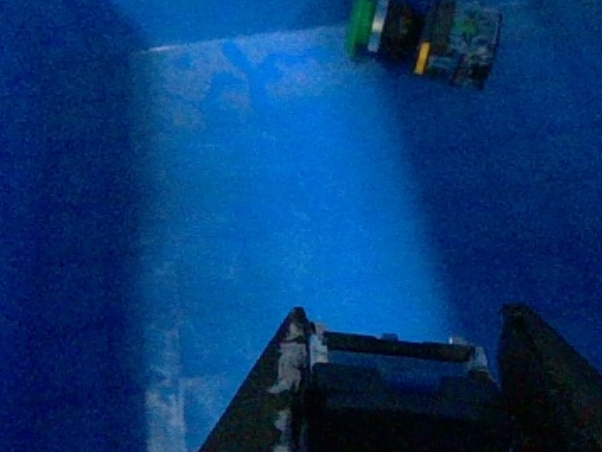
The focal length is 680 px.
**Depth-wise, which is further back, the green-capped push-button switch located at (424, 37) or the spot at (383, 410)?**
green-capped push-button switch located at (424, 37)

**Depth-wise, which is further back, the spot at (599, 282) or the spot at (550, 14)?**
spot at (550, 14)

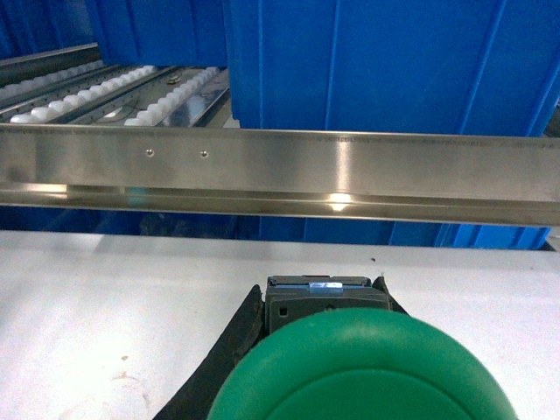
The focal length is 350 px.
**Depth-wise, which is further back, the spot at (293, 317) or the green button located at (367, 368)?**
spot at (293, 317)

**Depth-wise, which is further back, the spot at (388, 200) or the spot at (94, 103)?**
spot at (94, 103)

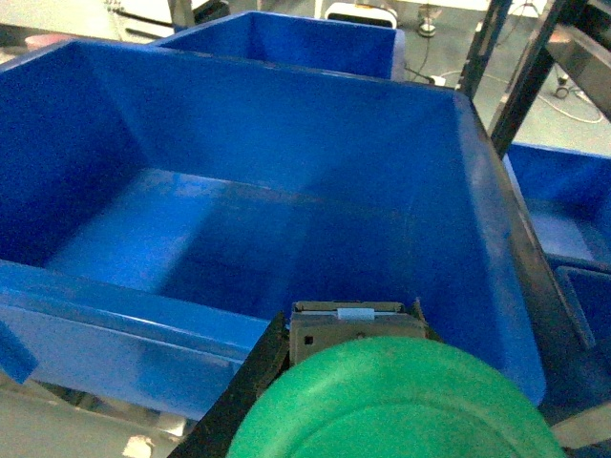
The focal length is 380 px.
**Depth-wise, which is further back, the spot at (438, 99) or the large blue container located at (124, 304)?**
spot at (438, 99)

**Depth-wise, which is further back, the spot at (220, 236) or the green button located at (397, 405)?**
spot at (220, 236)

